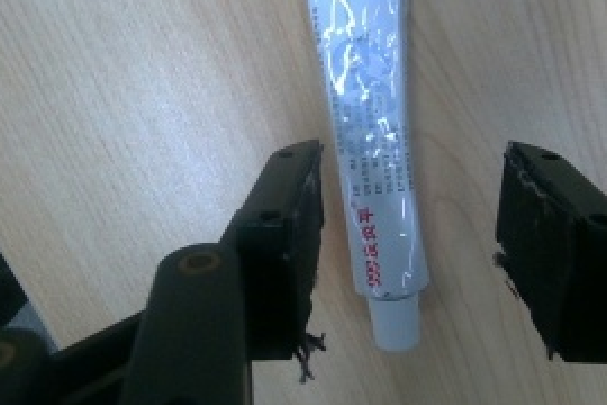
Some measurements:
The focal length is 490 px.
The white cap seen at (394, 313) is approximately 1.3 cm in width.
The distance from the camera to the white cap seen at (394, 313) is 13.8 cm.
